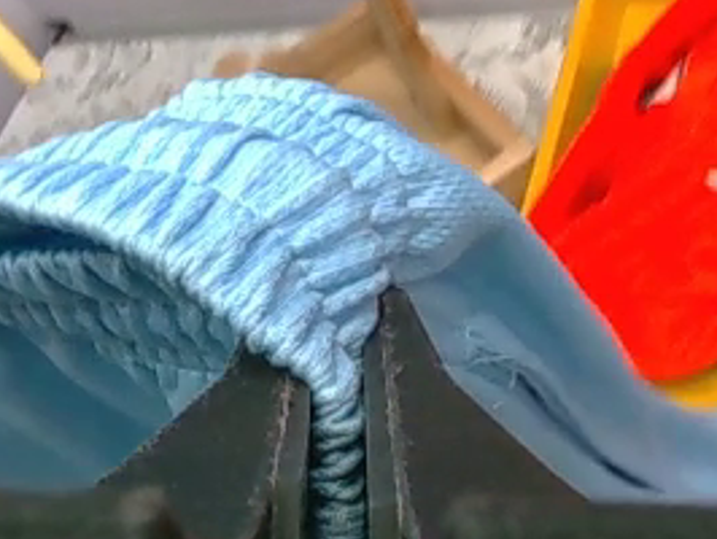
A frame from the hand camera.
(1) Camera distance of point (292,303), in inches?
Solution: 4.7 inches.
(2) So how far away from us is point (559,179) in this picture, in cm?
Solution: The depth is 65.8 centimetres.
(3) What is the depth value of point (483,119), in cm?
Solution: About 73.7 centimetres from the camera.
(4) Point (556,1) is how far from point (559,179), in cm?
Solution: About 25.6 centimetres apart.
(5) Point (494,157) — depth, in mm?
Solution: Point (494,157) sits about 747 millimetres away.
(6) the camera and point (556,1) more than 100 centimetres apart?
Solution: no
